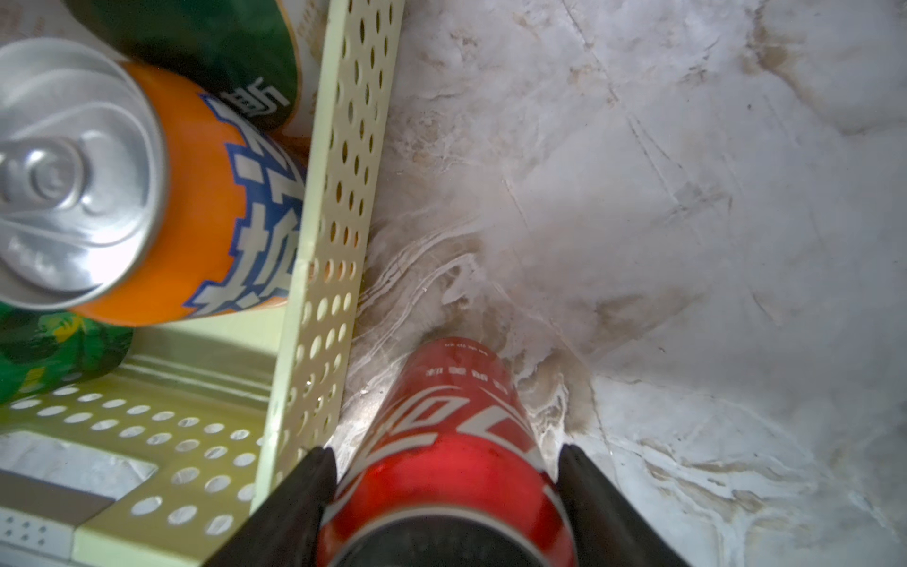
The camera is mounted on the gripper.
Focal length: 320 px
- gripper left or right of the orange can at (152, 205)?
- right
- With a reach of 4 cm from the fingertips, would the gripper be unable to touch the red can at (445, 494) without moving the arm?
- nope
- To reach the orange can at (152, 205), which vertical direction in the picture must the red can at (445, 494) travel?
- up
